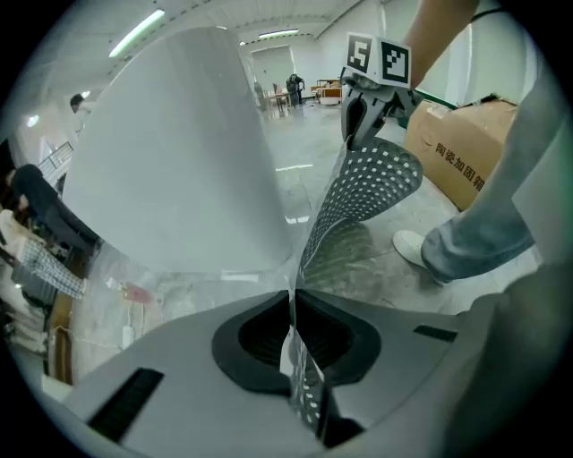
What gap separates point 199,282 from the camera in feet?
1.53

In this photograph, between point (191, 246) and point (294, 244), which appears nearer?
point (191, 246)

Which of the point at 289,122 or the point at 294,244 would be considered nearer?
the point at 294,244

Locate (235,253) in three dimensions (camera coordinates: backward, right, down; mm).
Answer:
(-368, -152, 82)

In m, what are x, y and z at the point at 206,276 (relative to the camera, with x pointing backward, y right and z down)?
(-0.477, -0.334, 0.211)

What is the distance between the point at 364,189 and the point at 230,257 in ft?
1.38

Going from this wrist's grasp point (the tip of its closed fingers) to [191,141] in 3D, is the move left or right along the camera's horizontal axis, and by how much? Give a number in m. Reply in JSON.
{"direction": "left", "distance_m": 0.138}

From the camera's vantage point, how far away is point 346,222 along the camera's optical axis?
1.726 ft

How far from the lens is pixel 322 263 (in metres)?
0.45

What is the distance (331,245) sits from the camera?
0.48 meters

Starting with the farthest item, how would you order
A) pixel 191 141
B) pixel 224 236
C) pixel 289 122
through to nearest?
pixel 289 122
pixel 224 236
pixel 191 141

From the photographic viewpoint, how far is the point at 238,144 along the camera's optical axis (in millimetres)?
181

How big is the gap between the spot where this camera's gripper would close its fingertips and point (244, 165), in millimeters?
198

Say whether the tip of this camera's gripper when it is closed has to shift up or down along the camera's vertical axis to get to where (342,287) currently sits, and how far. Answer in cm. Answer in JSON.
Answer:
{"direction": "down", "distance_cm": 14.3}

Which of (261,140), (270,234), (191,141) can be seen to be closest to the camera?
(191,141)

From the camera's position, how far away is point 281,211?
36.9 cm

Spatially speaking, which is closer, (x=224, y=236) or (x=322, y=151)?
(x=224, y=236)

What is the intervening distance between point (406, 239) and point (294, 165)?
770 mm

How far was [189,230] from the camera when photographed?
0.27m

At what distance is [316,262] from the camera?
450 mm

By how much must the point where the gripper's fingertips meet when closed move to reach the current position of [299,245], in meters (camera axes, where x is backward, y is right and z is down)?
(-0.397, 0.032, 0.025)

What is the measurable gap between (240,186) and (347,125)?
235 millimetres

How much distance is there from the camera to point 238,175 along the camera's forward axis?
208 millimetres

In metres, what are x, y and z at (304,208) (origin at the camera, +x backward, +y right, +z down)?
(-0.618, 0.073, -0.074)

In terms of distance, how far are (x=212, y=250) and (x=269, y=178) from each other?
249 millimetres

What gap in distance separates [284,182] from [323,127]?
121.8cm

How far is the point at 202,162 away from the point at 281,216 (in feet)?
0.79
